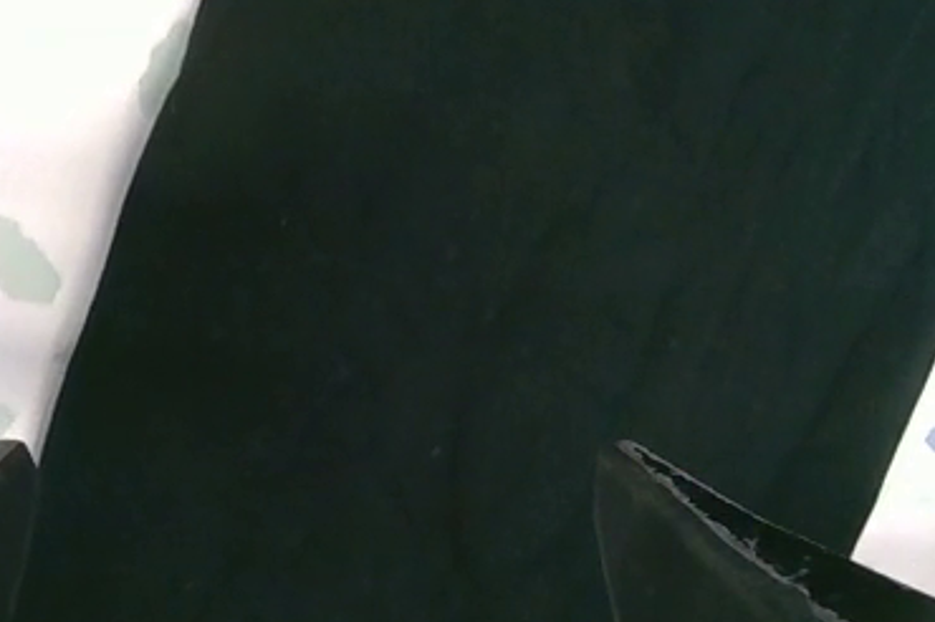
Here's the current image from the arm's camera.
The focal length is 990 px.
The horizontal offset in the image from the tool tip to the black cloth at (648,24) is 74 mm to the right.
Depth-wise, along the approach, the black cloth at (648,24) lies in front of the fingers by 118 mm.
